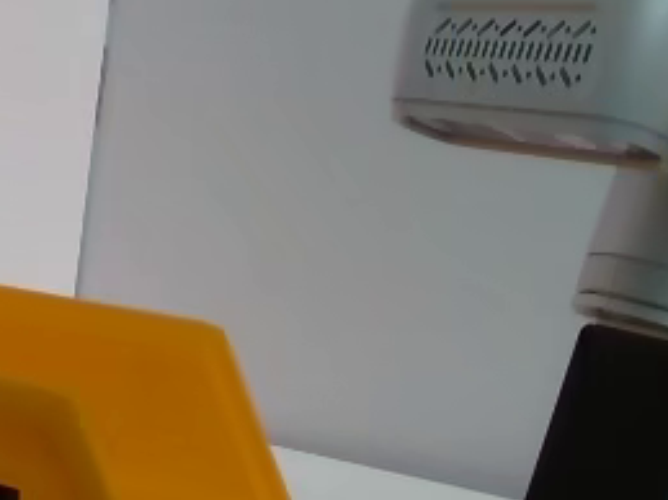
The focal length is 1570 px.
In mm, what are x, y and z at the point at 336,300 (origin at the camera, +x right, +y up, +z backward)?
(1, -29, -901)

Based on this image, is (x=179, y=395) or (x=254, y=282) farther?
(x=254, y=282)

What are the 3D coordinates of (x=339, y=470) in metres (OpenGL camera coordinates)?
(0.003, -0.122, -0.870)

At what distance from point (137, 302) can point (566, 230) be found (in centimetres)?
25.3

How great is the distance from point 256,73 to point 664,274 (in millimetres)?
528

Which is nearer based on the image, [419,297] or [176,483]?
[176,483]

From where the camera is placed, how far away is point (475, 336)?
88.5 centimetres

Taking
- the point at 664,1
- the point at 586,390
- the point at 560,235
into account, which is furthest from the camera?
the point at 560,235

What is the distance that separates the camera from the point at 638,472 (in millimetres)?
395

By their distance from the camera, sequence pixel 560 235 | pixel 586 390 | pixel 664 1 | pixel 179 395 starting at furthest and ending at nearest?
1. pixel 560 235
2. pixel 179 395
3. pixel 586 390
4. pixel 664 1

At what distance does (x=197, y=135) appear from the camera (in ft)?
3.00

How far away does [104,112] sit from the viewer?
0.93m

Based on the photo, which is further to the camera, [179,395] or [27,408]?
[179,395]

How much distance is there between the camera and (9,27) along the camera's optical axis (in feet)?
2.65

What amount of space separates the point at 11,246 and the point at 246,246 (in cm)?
14.0

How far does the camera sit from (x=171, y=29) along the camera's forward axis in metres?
0.91

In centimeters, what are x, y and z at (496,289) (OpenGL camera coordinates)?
(8.9, -2.2, -88.0)

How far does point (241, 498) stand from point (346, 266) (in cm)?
35.4

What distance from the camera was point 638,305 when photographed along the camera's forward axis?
0.40 meters

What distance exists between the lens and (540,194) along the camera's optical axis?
870mm

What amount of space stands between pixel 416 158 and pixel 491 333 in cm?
10.6

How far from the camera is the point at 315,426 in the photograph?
2.985 ft

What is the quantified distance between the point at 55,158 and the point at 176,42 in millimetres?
100
